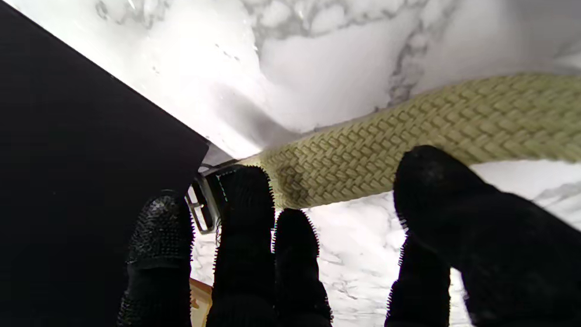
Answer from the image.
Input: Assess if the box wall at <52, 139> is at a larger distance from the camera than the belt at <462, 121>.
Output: Yes
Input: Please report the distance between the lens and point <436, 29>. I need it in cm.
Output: Approximately 9.8 cm.
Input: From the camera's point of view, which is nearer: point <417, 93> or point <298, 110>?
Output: Point <417, 93> is nearer.
